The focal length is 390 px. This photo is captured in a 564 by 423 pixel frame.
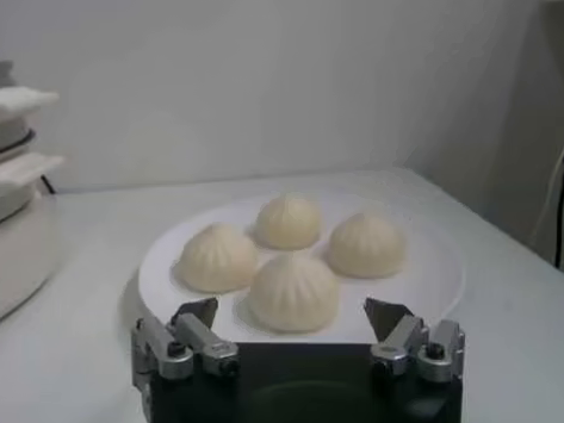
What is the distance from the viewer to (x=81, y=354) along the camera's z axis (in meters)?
0.32

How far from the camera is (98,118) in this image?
632mm

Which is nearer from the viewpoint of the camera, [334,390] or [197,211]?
[334,390]

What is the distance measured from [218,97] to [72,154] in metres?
0.27

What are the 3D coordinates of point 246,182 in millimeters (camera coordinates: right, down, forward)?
(-64, -51, 698)

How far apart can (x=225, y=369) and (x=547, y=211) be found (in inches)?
33.01

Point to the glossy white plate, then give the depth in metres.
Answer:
(427, 285), 0.396 metres

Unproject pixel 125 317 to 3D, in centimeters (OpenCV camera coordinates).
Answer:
(-14.9, 10.1, 36.6)

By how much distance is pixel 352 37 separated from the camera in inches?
24.82

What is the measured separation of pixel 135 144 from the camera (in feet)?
2.15

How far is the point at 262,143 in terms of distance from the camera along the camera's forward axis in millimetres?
677

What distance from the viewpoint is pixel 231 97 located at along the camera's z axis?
643 mm

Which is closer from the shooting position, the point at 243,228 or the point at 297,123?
the point at 243,228

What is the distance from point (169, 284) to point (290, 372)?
0.28 meters

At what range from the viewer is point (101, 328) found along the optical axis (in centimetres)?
35.5

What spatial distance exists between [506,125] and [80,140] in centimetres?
75.1

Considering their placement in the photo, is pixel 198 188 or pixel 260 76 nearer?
pixel 260 76

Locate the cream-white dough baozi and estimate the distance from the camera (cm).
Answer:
(293,291), 31.8 cm

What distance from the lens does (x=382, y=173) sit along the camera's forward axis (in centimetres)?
72.8
